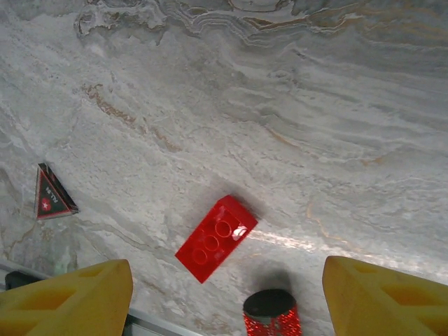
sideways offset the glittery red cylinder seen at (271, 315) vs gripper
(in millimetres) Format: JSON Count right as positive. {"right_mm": 30}
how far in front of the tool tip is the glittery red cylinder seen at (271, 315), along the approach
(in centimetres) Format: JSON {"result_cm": 5.0}
